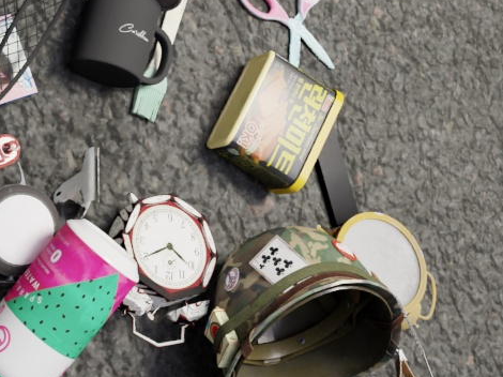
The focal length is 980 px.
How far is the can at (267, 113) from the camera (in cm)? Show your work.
Edges: (305, 74), (246, 172)
Physical size ≈ 12.9 cm
Apparent size = √((305 - 246)² + (172 - 74)²) = 114 px
Distance = focal length · physical size / apparent size = 980 · 12.9 / 114 = 110.9 cm
